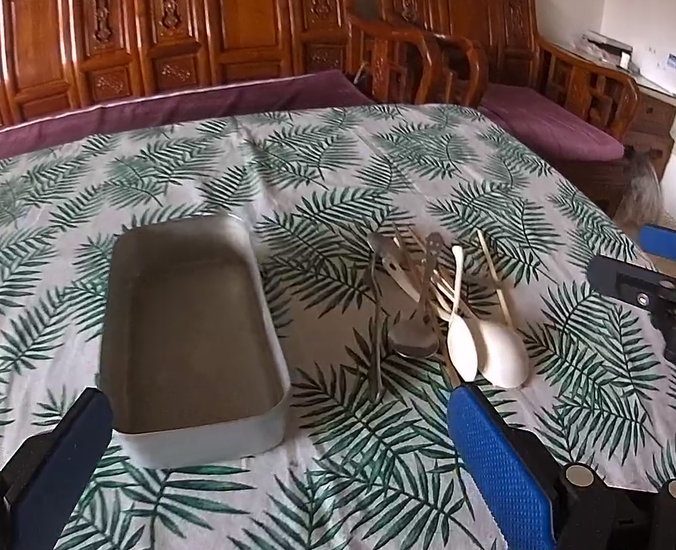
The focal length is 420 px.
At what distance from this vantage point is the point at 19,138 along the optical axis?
35.51 inches

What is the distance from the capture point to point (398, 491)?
0.813 ft

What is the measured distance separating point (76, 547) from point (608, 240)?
0.66m

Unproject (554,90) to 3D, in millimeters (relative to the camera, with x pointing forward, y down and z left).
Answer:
(1372, -709, -878)

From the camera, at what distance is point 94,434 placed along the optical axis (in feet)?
0.30

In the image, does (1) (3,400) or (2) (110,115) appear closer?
(1) (3,400)

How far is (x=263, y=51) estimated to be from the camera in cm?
119.2

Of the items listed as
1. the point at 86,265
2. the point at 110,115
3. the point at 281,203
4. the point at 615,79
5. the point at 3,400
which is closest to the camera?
the point at 3,400

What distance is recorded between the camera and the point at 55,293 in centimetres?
34.7

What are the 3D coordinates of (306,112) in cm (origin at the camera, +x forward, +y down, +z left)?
(70.7, -29.1, 5.0)

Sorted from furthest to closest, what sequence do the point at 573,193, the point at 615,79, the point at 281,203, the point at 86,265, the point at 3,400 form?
1. the point at 615,79
2. the point at 573,193
3. the point at 281,203
4. the point at 86,265
5. the point at 3,400

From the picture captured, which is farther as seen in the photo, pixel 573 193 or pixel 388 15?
pixel 388 15

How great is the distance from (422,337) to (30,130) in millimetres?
1252

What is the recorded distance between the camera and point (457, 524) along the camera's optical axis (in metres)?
0.23

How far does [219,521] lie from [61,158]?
2.051 ft

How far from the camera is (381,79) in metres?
1.07

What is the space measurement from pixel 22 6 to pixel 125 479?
1.46 meters

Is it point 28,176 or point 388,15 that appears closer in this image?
point 28,176

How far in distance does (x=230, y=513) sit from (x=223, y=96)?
111.5 centimetres

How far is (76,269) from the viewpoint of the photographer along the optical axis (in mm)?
374

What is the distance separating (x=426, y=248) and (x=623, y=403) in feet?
0.85

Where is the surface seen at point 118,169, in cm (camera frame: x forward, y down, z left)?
(53.3, -15.6, 31.6)

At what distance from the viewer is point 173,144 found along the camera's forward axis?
59.3cm
